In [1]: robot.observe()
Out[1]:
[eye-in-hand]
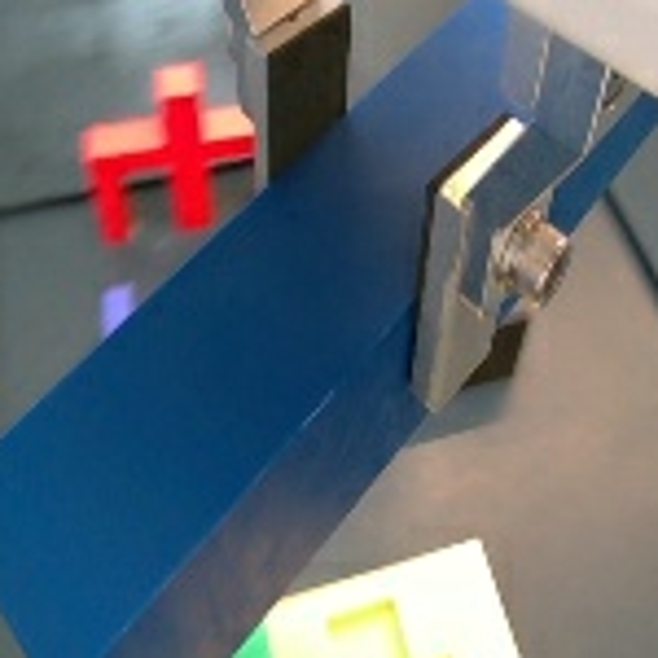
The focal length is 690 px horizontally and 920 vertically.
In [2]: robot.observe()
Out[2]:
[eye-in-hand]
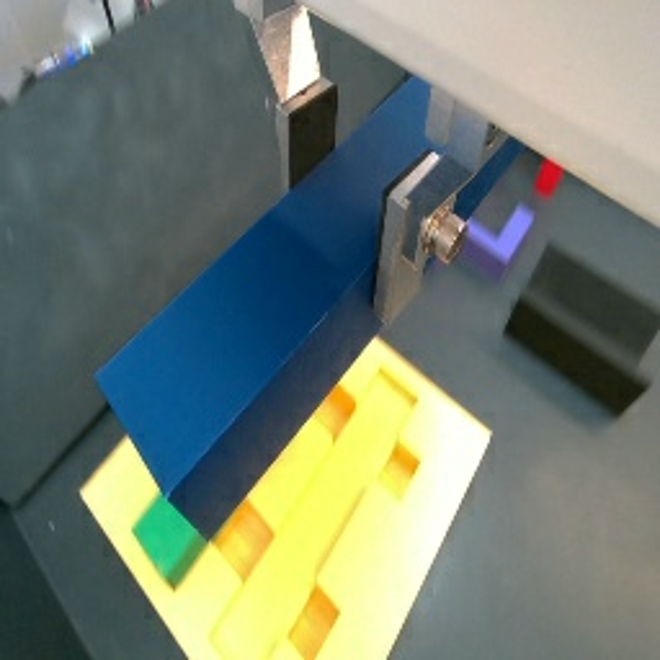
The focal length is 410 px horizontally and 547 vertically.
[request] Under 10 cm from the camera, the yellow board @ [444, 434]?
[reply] no
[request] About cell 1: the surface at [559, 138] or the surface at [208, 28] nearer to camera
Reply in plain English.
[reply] The surface at [559, 138], it seems.
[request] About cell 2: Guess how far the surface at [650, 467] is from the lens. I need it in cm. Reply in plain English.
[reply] Around 36.2 cm.
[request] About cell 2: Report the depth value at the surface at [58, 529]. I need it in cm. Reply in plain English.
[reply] Depth: 35.1 cm.
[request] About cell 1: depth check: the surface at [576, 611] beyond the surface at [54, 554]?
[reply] yes
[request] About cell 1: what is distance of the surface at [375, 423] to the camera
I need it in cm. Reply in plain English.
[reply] Its depth is about 15.3 cm.
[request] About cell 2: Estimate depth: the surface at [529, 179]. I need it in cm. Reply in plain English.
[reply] Estimated at 52.4 cm.
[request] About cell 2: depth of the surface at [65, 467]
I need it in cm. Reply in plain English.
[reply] Roughly 37.5 cm.
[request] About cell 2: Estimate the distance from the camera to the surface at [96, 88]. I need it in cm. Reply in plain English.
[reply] Its depth is about 38.1 cm.
